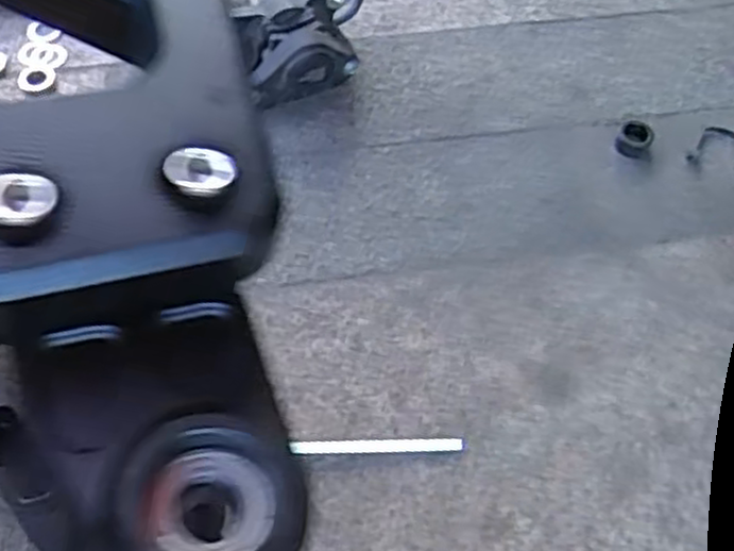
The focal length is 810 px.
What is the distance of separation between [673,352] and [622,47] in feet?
0.803

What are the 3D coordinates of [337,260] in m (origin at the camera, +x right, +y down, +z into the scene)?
(-0.019, -0.010, 0.502)

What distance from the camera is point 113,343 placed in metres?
0.190

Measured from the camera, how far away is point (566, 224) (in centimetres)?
52.4

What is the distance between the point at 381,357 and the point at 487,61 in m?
0.249

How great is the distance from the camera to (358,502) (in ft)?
1.390

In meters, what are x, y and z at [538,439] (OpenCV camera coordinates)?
(0.093, 0.089, 0.449)

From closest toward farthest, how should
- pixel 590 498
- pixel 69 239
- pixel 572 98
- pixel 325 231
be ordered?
pixel 69 239 → pixel 590 498 → pixel 325 231 → pixel 572 98

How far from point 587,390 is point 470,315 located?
0.078 metres

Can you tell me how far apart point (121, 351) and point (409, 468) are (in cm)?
27.0

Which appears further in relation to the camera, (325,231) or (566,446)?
(325,231)

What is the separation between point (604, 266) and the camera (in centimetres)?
50.9

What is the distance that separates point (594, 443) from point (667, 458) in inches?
1.54

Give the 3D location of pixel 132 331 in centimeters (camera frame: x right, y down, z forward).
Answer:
(-5.6, 1.3, 19.2)

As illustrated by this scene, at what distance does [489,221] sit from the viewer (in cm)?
52.3

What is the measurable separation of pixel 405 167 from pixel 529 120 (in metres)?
0.097

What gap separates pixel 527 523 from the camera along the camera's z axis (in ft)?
1.393

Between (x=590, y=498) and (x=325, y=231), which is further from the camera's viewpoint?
(x=325, y=231)

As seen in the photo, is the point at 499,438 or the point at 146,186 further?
the point at 499,438

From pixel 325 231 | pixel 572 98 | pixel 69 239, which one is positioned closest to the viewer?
pixel 69 239

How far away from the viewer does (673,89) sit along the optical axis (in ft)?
1.919

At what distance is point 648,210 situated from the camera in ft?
1.746

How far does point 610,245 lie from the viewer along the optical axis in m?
0.516
